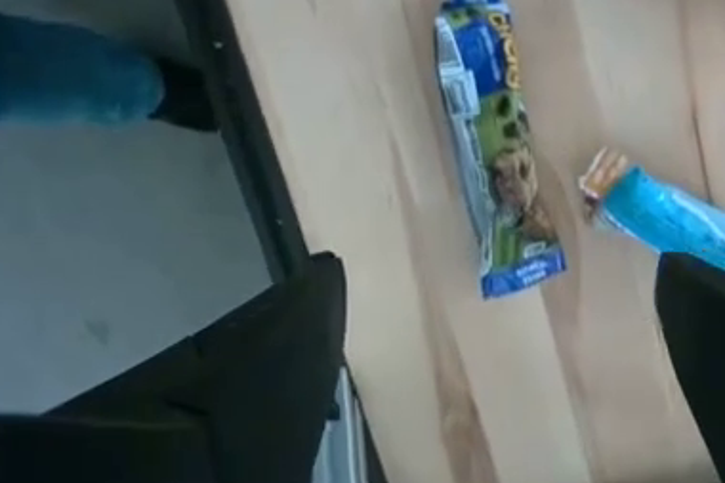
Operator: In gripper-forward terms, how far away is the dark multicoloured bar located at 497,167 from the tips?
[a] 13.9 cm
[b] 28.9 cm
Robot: a
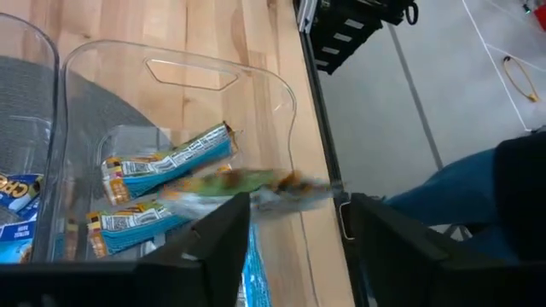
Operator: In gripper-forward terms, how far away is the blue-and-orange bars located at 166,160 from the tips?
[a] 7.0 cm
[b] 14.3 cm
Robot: b
